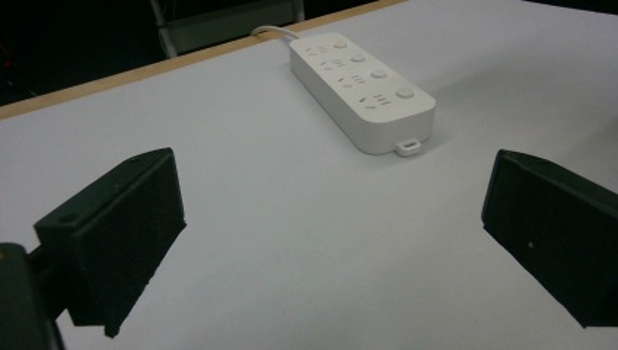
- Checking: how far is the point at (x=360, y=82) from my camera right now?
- It's 29.0 cm away.
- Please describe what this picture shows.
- The picture shows a power strip with a cable lying on a pale, flat surface, with the dark jaws of a gripper visible at the left and right edges.
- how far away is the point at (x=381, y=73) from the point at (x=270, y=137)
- Around 12.0 cm, point to point.
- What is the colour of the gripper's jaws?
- Very dark, nearly black.
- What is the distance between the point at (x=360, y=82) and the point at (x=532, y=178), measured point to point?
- Looks like 23.3 cm.
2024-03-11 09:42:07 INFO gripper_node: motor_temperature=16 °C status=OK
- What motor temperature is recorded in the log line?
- The recorded motor temperature is 16 °C.
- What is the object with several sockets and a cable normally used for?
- It is normally used to supply electricity to several devices from a single outlet.
